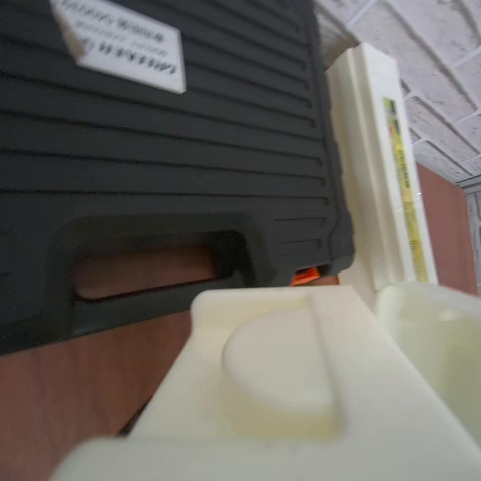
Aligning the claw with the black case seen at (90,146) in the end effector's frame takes 8.8 centimeters left and 6.8 centimeters up.
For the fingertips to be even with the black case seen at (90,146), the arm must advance 8.3 centimeters.
